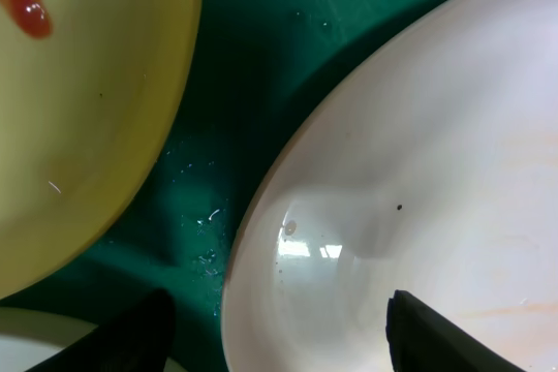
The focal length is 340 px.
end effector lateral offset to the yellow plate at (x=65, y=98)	0.052 m left
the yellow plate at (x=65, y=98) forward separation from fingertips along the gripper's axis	0.011 m
